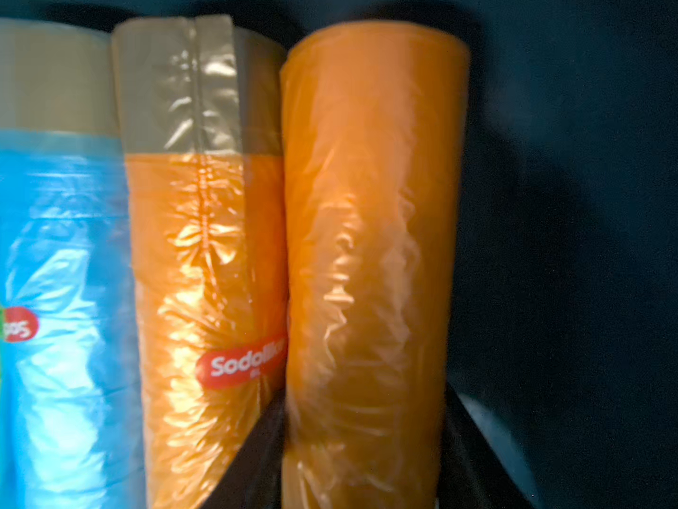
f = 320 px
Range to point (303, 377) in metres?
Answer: approximately 0.080 m
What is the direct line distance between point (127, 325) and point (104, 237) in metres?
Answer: approximately 0.025 m
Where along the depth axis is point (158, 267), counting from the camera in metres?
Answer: approximately 0.080 m
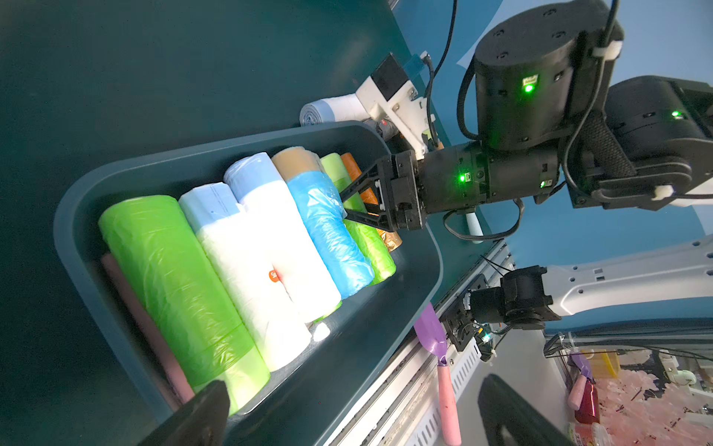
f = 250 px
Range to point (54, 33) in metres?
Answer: approximately 0.225 m
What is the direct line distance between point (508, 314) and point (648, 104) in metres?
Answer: approximately 0.344 m
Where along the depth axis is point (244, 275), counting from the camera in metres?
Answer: approximately 0.189 m
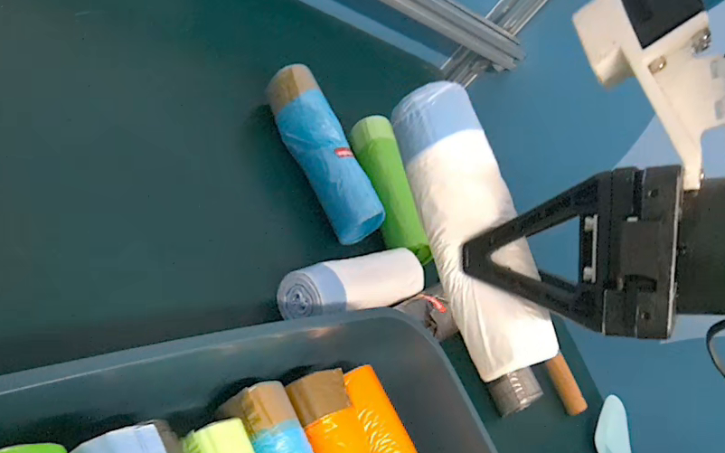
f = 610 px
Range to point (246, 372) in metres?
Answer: approximately 0.356 m
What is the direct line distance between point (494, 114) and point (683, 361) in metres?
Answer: approximately 0.403 m
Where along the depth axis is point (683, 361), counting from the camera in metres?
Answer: approximately 0.732 m
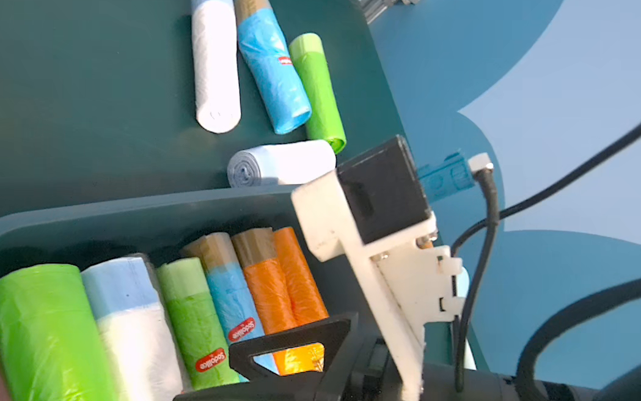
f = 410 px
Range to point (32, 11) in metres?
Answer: approximately 0.312 m
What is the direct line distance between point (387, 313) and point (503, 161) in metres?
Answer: approximately 0.662 m
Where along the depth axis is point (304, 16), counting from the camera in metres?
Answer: approximately 0.673 m
